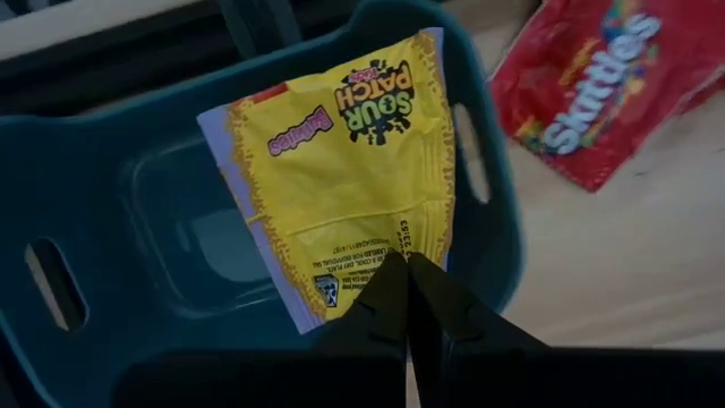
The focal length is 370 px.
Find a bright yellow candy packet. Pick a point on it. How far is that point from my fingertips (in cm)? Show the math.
Where the fingertips would meet: at (398, 271), depth ≈ 11.0 cm
Bright yellow candy packet: at (333, 149), depth ≈ 10.9 cm
Ahead = object depth − fingertip depth = 10.9 − 11.0 = -0.1 cm
Right of the fingertips ≈ -1.9 cm
Down from the fingertips ≈ -3.6 cm
Distance = √(ahead² + right² + down²) = √((-0.1)² + (-1.9)² + (-3.6)²) = 4.1 cm
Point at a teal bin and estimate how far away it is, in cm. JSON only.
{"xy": [117, 196], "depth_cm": 15.8}
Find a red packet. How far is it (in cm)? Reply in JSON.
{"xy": [610, 61], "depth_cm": 14.4}
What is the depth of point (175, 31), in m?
0.133
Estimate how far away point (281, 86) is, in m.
0.108
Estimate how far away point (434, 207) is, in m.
0.108
